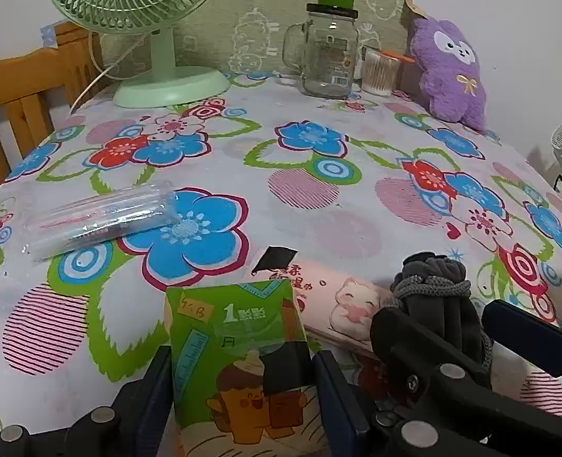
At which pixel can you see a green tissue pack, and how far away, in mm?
(245, 372), 98 mm

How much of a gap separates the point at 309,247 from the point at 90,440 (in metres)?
0.16

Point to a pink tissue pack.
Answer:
[338, 309]

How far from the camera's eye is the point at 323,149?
0.30 metres

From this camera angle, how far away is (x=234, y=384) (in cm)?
9.5

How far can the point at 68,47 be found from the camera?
402mm

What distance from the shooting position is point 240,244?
19.0 cm

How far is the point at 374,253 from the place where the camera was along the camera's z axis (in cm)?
19.5

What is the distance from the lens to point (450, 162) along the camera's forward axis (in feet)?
1.07

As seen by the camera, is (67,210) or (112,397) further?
(67,210)

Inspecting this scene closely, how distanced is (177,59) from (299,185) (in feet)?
1.39

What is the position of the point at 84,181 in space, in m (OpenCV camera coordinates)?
(-0.165, -0.045, 0.236)

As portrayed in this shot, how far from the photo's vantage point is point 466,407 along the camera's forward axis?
0.185 ft

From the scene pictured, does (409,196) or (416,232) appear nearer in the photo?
(416,232)

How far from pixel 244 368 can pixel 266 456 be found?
3.1 cm

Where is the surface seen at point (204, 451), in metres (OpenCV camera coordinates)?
(-0.022, 0.068, 0.079)

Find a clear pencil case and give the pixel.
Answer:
[104, 221]

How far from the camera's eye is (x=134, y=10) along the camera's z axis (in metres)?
0.27

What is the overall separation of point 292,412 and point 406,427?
0.156 feet

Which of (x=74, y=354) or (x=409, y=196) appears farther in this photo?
(x=409, y=196)
